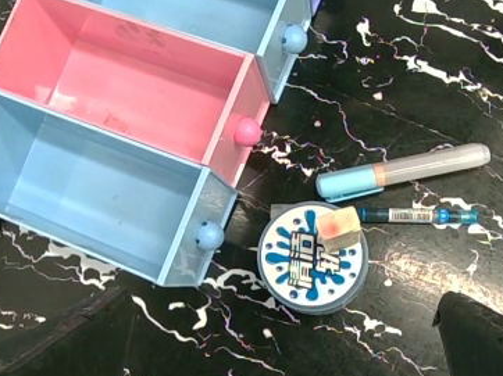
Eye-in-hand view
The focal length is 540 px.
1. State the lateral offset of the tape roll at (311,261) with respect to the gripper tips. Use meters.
Right by 0.012m.
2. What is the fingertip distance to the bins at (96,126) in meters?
0.237m.
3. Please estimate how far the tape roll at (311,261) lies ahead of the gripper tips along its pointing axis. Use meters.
0.108m.
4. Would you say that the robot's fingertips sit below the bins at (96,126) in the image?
Yes.
